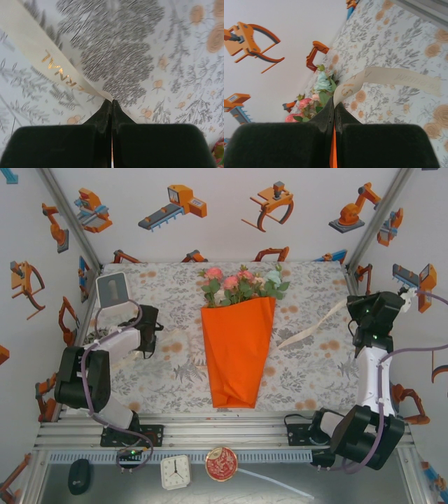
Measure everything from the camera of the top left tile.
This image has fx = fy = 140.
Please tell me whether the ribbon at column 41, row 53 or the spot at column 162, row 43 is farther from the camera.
spot at column 162, row 43
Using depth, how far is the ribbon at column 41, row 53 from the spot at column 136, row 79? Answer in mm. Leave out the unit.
107
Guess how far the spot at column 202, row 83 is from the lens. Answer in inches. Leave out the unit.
8.5
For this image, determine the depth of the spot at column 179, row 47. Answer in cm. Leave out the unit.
17.2
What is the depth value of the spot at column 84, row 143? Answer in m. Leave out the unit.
0.031
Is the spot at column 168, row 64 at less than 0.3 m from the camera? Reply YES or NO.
YES
